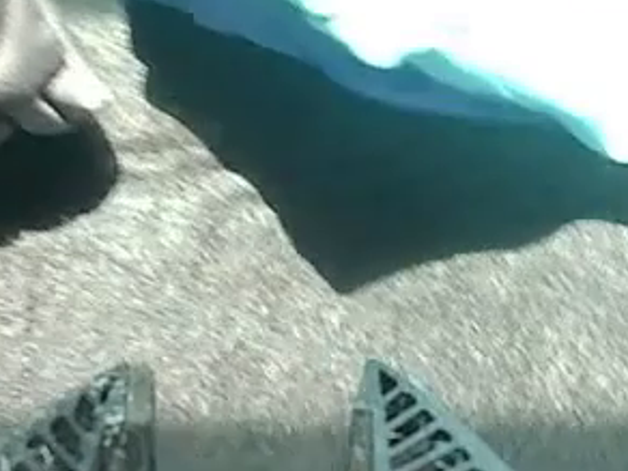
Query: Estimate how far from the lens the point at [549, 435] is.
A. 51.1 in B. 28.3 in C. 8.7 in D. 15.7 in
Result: C. 8.7 in
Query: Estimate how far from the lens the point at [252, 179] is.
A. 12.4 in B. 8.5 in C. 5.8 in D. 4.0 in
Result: B. 8.5 in
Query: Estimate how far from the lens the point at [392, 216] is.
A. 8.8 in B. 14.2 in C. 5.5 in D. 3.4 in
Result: A. 8.8 in
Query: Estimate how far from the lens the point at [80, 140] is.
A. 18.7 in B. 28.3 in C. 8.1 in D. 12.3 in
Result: C. 8.1 in
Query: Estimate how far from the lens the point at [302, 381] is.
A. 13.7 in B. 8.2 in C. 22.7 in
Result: B. 8.2 in
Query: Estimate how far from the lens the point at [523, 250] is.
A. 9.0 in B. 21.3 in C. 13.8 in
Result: A. 9.0 in
